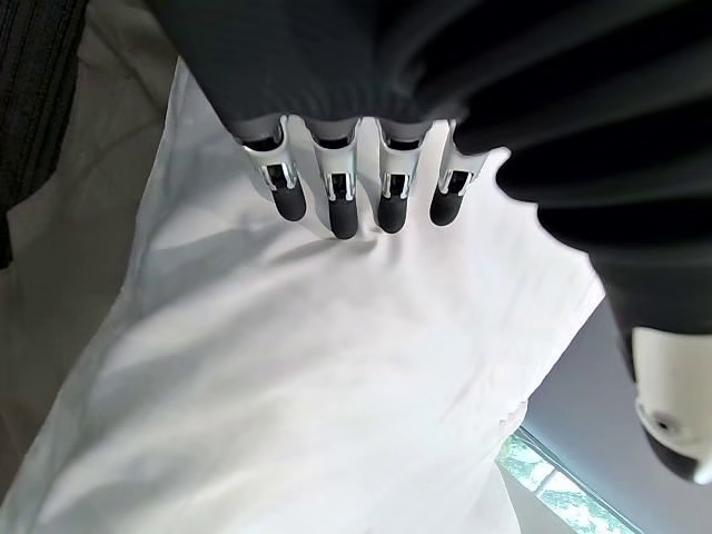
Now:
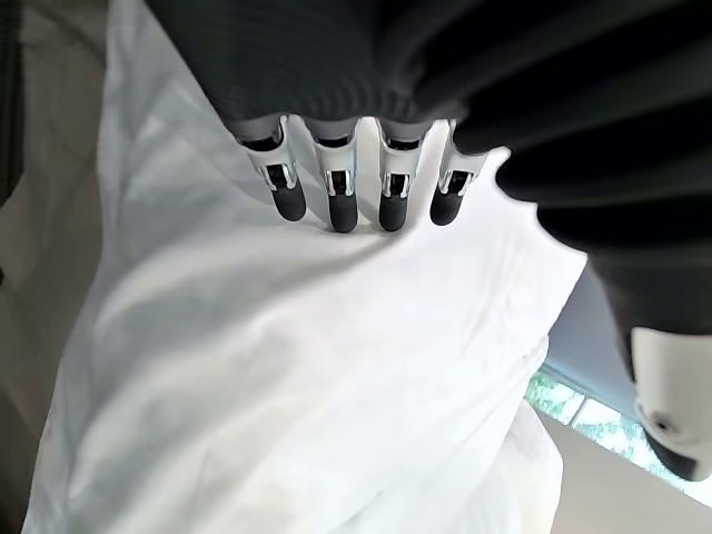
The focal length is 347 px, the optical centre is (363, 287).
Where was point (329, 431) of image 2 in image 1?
[301, 497]
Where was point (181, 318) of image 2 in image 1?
[183, 379]
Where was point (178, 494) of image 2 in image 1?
out of view
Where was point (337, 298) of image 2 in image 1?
[334, 378]
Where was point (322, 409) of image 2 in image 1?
[297, 478]
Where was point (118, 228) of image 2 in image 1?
[141, 280]
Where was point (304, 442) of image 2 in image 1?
[274, 508]
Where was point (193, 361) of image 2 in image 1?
[185, 421]
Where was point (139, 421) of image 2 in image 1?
[121, 469]
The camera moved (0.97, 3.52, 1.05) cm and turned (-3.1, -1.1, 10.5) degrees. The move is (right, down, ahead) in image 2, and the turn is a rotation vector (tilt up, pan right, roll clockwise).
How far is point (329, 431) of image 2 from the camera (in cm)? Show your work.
Match in image 1: (301, 497)
Lens distortion: small
With the camera's turn undone = (301, 497) rotated by (3.1, 1.1, -10.5) degrees = (346, 479)
Parallax in y = 479 − 431 = 48 px
Pixels from centre = 479 − 287 = 192 px
Depth = (focal length × move down − pixels from centre × move ahead) ÷ parallax = (347 × 3.52 − 192 × 1.05) ÷ 48 = (1221.44 − 201.6) ÷ 48 = 1019.84 ÷ 48 = 21.2 cm
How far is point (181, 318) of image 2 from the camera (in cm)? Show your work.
Match in image 1: (183, 379)
Lens distortion: small
With the camera's turn undone = (183, 379) rotated by (3.1, 1.1, -10.5) degrees = (211, 388)
Parallax in y = 388 − 318 = 70 px
Pixels from centre = 388 − 287 = 101 px
Depth = (focal length × move down − pixels from centre × move ahead) ÷ parallax = (347 × 3.52 − 101 × 1.05) ÷ 70 = (1221.44 − 106.05) ÷ 70 = 1115.39 ÷ 70 = 15.9 cm
